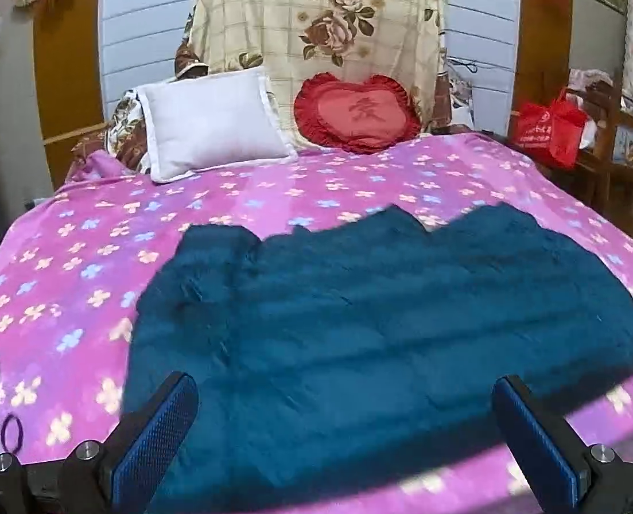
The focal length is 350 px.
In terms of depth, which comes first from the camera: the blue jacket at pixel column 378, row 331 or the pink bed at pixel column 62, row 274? the blue jacket
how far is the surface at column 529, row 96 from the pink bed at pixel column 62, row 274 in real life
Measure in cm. about 184.3 centimetres
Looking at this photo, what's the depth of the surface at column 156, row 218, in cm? about 66.0 centimetres
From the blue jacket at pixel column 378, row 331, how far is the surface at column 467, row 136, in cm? about 119.2 centimetres
